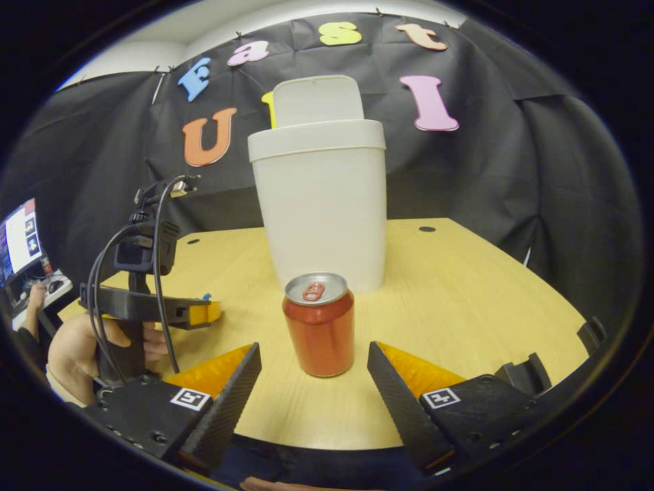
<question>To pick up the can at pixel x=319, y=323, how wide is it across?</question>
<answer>5.7 cm.</answer>
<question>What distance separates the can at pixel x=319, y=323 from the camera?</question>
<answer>16.8 cm.</answer>
